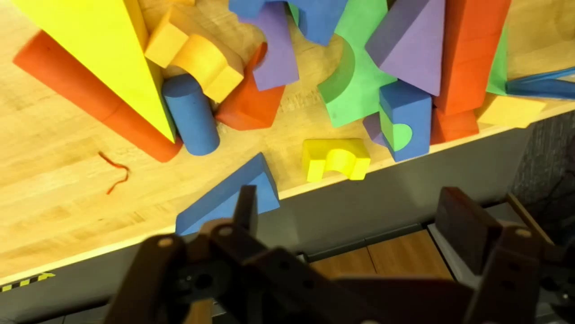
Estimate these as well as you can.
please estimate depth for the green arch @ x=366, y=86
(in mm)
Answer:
318 mm
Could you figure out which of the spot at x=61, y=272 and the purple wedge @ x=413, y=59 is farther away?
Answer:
the spot at x=61, y=272
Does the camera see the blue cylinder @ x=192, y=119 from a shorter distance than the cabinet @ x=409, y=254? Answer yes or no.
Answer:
yes
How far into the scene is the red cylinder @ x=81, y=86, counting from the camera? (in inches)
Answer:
10.7 in
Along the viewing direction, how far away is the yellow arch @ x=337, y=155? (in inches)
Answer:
15.8 in
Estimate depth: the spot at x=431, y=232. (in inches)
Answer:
90.5 in
